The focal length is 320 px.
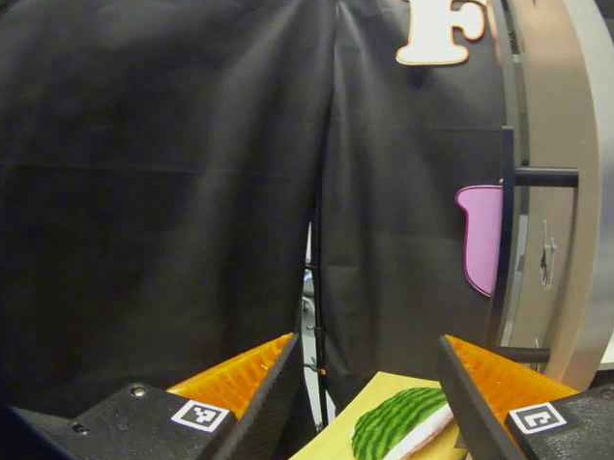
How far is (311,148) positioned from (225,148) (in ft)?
0.721

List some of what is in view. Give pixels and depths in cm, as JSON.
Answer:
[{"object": "watermelon-patterned coaster", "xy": [400, 427], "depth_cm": 45.4}]

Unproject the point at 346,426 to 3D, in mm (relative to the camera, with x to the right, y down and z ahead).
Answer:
(60, 546, 608)

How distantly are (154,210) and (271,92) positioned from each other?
33.1 centimetres

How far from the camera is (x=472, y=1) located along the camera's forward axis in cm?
47.4

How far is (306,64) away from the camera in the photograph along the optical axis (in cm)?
60.1

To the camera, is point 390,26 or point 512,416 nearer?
point 512,416

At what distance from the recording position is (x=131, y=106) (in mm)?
351

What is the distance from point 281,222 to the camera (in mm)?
613

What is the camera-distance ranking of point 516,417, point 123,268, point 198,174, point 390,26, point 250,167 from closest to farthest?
point 516,417
point 123,268
point 198,174
point 250,167
point 390,26

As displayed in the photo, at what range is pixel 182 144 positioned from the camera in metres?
0.430

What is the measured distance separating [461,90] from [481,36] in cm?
17.3

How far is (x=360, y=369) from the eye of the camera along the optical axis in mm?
799

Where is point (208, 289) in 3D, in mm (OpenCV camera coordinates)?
(-168, 113, 494)

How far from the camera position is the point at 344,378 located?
794mm

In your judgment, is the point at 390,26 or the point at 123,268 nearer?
the point at 123,268

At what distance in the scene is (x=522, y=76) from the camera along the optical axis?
23.7 cm

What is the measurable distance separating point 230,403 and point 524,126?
0.355 meters
